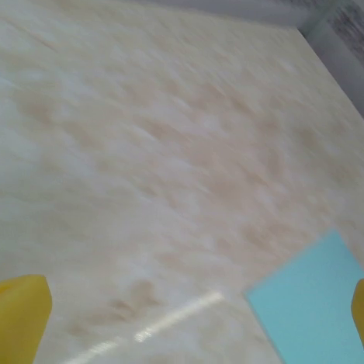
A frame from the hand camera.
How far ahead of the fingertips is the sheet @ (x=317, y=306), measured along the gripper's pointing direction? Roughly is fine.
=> 0.18 meters
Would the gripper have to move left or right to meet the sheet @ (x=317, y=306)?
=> right
